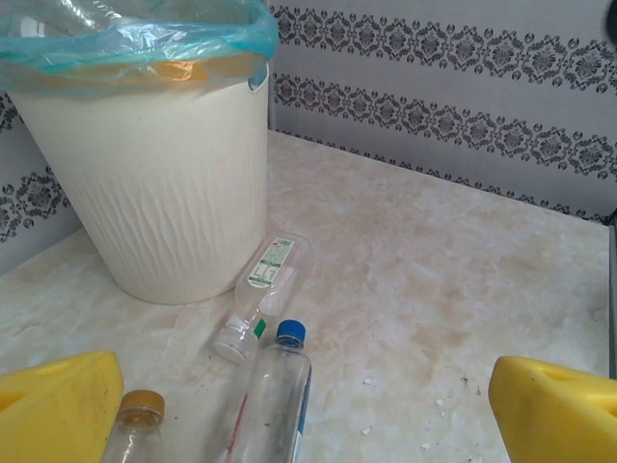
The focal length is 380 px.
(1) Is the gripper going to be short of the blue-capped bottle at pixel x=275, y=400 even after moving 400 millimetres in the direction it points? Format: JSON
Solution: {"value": false}
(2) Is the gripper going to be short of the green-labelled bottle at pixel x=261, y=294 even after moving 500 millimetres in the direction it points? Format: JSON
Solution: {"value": false}
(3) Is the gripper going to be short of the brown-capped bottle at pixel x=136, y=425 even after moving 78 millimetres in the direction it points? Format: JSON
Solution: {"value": true}
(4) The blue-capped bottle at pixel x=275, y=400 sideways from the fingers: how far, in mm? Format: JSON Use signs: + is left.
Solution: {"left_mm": 29}
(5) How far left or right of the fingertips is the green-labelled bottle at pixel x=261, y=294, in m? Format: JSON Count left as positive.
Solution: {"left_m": 0.048}
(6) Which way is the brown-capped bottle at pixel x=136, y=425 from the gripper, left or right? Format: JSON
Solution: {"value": "left"}
